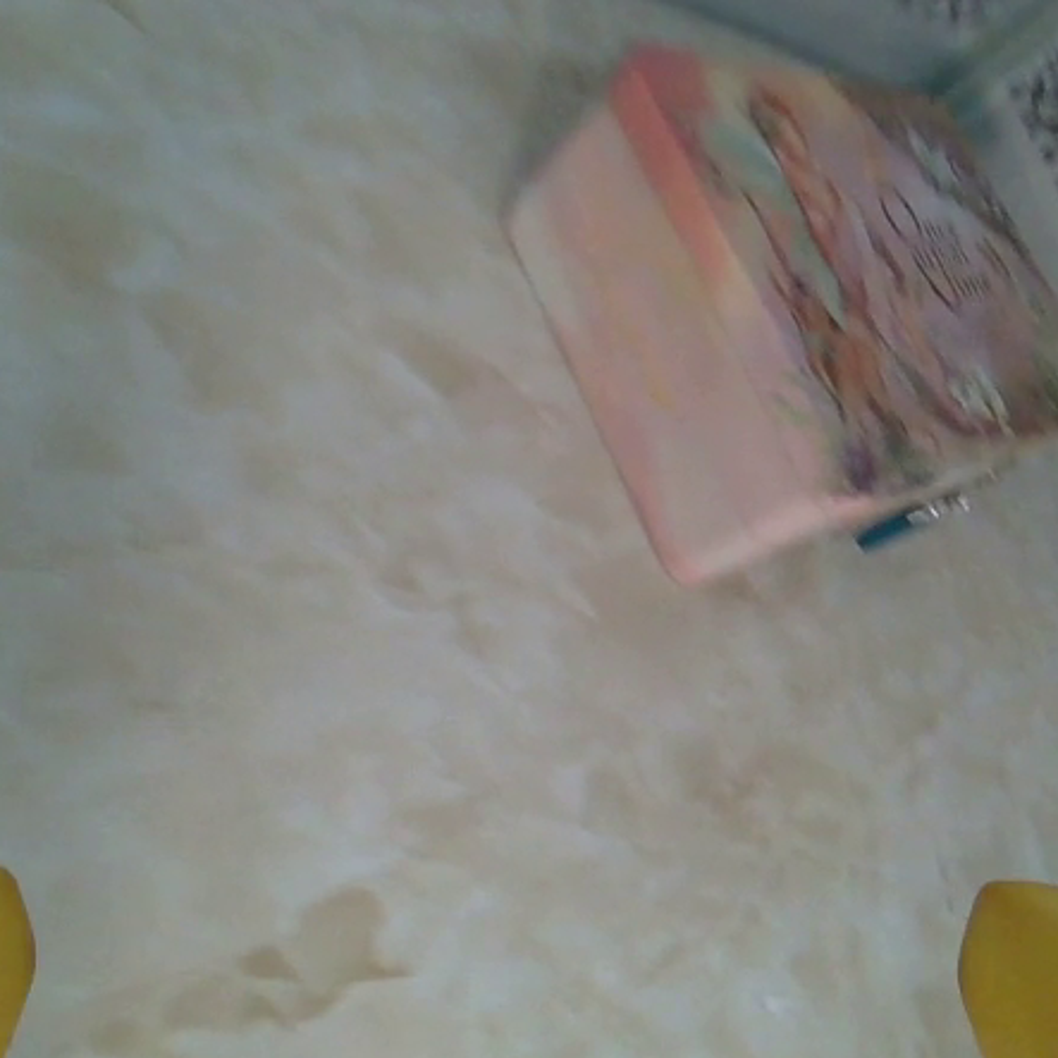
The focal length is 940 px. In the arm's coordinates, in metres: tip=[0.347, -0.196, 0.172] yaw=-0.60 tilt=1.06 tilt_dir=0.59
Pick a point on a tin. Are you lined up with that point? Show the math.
Tin: at (791, 311)
Spot straight below the gripper: (110, 1004)
Gap right in the image ≈ 0.153 m
Gap up in the image ≈ 0.209 m
Image right, in the arm's axes = (cos(yaw), sin(yaw)) = (cos(-0.60), sin(-0.60)) = (0.825, -0.565)
Image up, in the arm's axes = (-sin(yaw), cos(yaw)) = (0.565, 0.825)
Move = gap right · image right + gap up · image up = 0.153 · (0.825, -0.565) + 0.209 · (0.565, 0.825) = (0.244, 0.086) m
New position = tip + move = (0.347, -0.196) + (0.244, 0.086) = (0.591, -0.110) m
Length of the move = √(0.244² + 0.086²) = 0.259 m
Lined up (within 0.02 m)? 0.259 ≥ 0.02, so no
